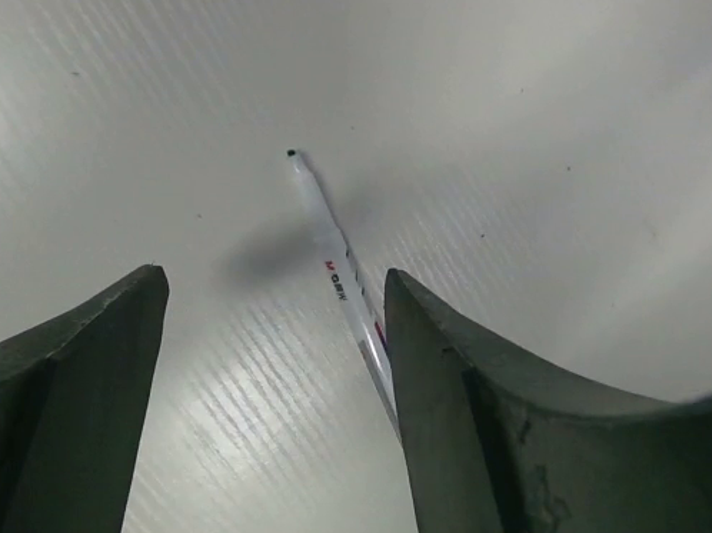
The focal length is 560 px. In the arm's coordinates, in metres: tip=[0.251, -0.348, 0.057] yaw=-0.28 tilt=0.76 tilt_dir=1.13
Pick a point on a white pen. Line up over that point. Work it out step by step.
White pen: pixel (332, 245)
Going straight down, the gripper lands at: (283, 251)
Offset right in the image ≈ 0.017 m
Offset up in the image ≈ 0.002 m
Image right, in the arm's axes = (cos(yaw), sin(yaw)) = (cos(-0.28), sin(-0.28)) = (0.961, -0.276)
Image up, in the arm's axes = (-sin(yaw), cos(yaw)) = (0.276, 0.961)
Move = offset right · image right + offset up · image up = 0.017 · (0.961, -0.276) + 0.002 · (0.276, 0.961) = (0.017, -0.003) m
New position = tip + move = (0.251, -0.348) + (0.017, -0.003) = (0.268, -0.351) m
Length of the move = √(0.017² + (-0.003)²) = 0.017 m
Lined up to begin with (within 0.02 m)? 0.017 < 0.02, so yes
